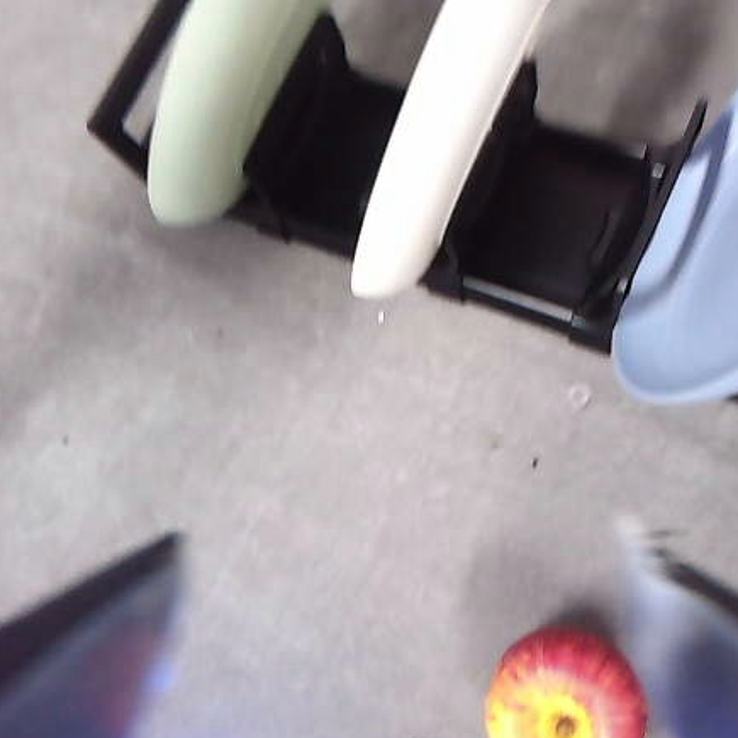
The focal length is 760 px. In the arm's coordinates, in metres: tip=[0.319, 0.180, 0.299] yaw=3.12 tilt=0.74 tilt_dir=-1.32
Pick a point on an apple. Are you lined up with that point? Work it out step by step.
Apple: at (565, 715)
Spot straight below the gripper: (530, 634)
Offset right in the image ≈ 0.027 m
Offset up in the image ≈ -0.022 m
Image right, in the arm's axes = (cos(yaw), sin(yaw)) = (cos(3.12), sin(3.12)) = (-1.000, 0.022)
Image up, in the arm's axes = (-sin(yaw), cos(yaw)) = (-0.022, -1.000)
Move = offset right × image right + offset up × image up = 0.027 × (-1.000, 0.022) + (-0.022) × (-0.022, -1.000) = (-0.027, 0.023) m
New position = tip + move = (0.319, 0.180) + (-0.027, 0.023) = (0.292, 0.203) m
Length of the move = √((-0.027)² + 0.023²) = 0.035 m
Lined up (within 0.02 m)? 0.035 ≥ 0.02, so no
